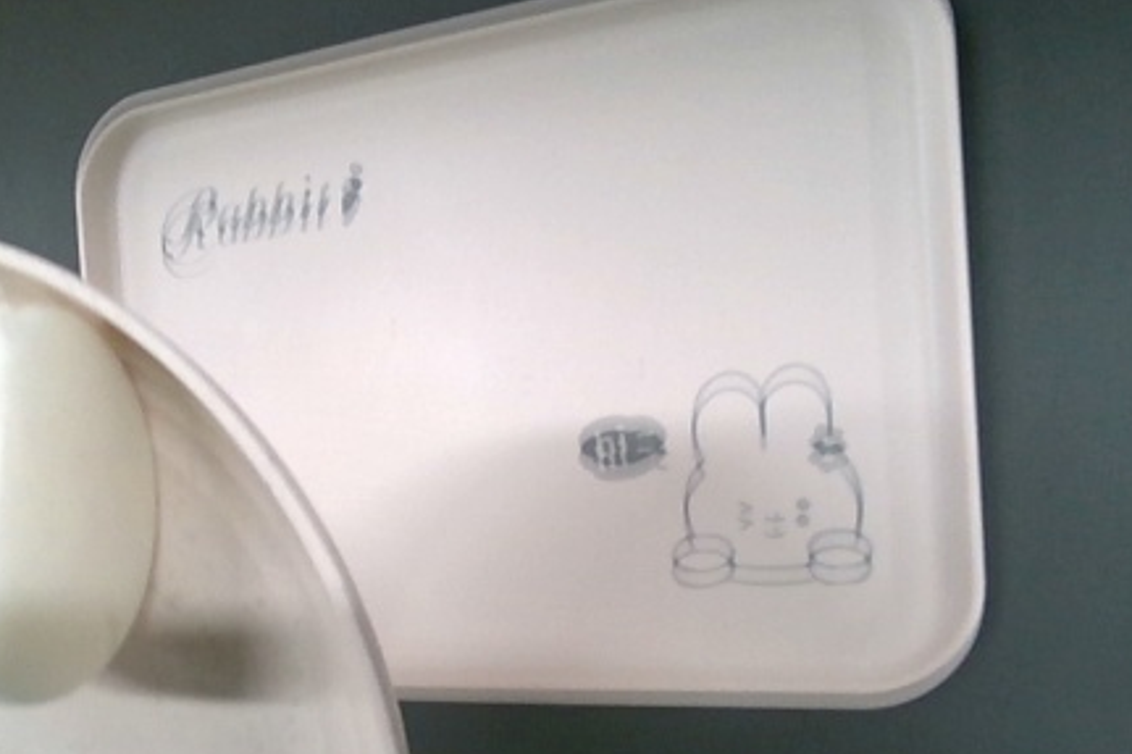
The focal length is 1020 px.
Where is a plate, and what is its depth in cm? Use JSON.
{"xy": [584, 292], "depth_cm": 32.6}
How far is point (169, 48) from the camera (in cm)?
37.8
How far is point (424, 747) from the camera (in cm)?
35.7
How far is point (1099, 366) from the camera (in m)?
0.282
